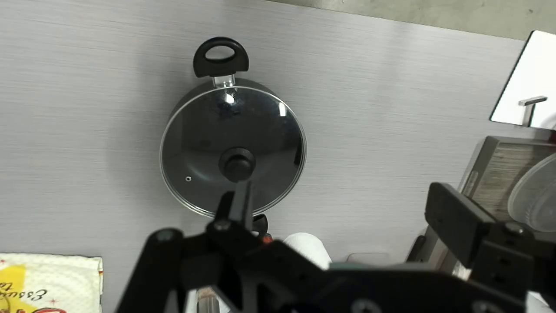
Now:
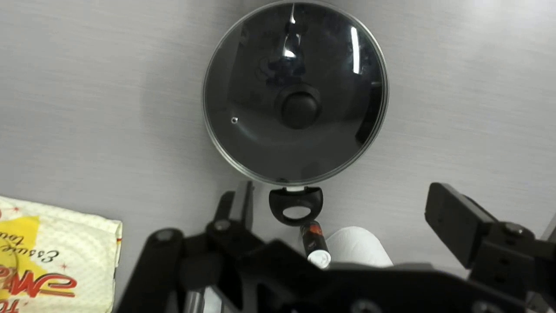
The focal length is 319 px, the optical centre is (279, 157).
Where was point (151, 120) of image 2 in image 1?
[117, 174]
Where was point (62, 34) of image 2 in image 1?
[28, 115]
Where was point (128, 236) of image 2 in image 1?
[109, 268]
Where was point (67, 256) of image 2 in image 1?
[54, 292]
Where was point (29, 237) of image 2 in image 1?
[17, 282]
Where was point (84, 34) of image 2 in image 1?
[48, 113]
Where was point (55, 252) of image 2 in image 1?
[44, 290]
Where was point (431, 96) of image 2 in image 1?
[346, 128]
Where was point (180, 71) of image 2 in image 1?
[138, 133]
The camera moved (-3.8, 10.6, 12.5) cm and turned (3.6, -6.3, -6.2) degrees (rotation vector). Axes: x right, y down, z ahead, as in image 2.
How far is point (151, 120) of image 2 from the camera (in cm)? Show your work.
Same point in image 1: (117, 174)
Lens distortion: small
Corrected for the turn = (117, 174) rotated by (-3.6, 6.3, 6.2) degrees = (157, 178)
Parallax in y = 178 - 120 = 58 px
Pixels from centre = 178 - 157 = 21 px
Depth = (focal length × move down - pixels from centre × move ahead) / parallax = (319 × 10.6 - 21 × 12.5) / 58 = (3381.4 - 262.5) / 58 = 3118.9 / 58 = 53.8 cm
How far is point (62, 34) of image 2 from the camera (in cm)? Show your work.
Same point in image 1: (28, 115)
Lens distortion: small
Corrected for the turn = (28, 115) rotated by (-3.6, 6.3, 6.2) degrees = (86, 115)
Parallax in y = 115 - 34 = 81 px
Pixels from centre = 115 - 157 = -42 px
Depth = (focal length × move down - pixels from centre × move ahead) / parallax = (319 × 10.6 - (-42) × 12.5) / 81 = (3381.4 - (-525)) / 81 = 3906.4 / 81 = 48.2 cm
